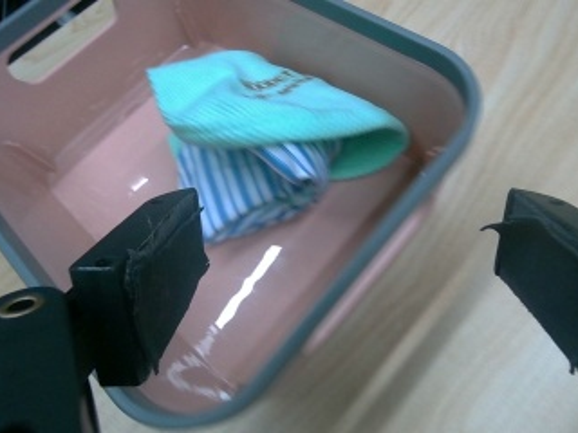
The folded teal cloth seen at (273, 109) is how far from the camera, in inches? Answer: 7.7 in
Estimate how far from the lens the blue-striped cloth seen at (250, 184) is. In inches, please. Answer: 9.0 in
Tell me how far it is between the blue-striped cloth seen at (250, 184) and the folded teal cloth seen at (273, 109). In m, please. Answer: 0.050 m
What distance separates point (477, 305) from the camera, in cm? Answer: 20.4 cm
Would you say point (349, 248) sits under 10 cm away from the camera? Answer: no
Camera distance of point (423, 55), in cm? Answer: 18.4 cm
